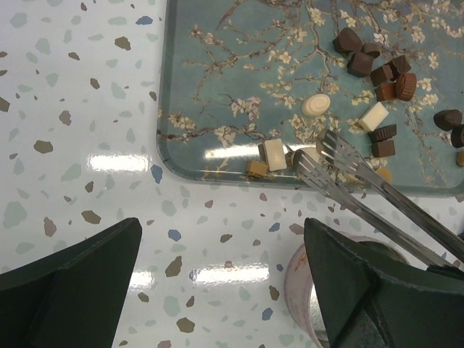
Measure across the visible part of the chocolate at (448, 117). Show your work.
Real size ≈ 2.9 cm
Edges: (448, 109), (448, 130)
Apparent size = 130 − 109 = 21 px
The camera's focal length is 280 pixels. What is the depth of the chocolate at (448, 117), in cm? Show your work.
Distance = focal length × real size / apparent size = 280 × 2.9 / 21 = 38.7 cm
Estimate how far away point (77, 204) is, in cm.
30.6
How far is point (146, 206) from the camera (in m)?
0.32
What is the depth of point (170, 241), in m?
0.32
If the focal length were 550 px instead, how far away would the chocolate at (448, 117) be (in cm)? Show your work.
Distance = focal length × real size / apparent size = 550 × 2.9 / 21 = 76.0 cm
